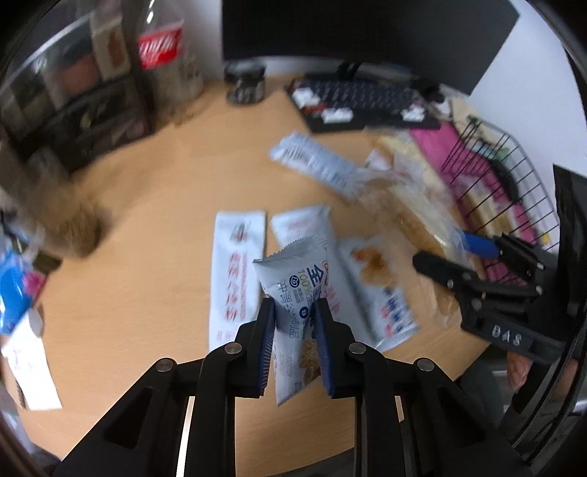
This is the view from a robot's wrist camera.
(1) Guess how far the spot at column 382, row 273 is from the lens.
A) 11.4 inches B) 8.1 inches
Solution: B
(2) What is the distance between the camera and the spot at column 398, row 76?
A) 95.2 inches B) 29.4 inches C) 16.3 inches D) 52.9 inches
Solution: C
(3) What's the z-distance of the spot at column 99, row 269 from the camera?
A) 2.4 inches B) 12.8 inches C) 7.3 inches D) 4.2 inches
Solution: C
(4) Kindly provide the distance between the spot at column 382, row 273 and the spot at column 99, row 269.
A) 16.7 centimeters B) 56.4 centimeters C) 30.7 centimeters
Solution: C
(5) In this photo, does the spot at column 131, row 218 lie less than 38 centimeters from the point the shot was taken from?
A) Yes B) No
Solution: A
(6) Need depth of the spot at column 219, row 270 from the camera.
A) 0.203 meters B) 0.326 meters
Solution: A
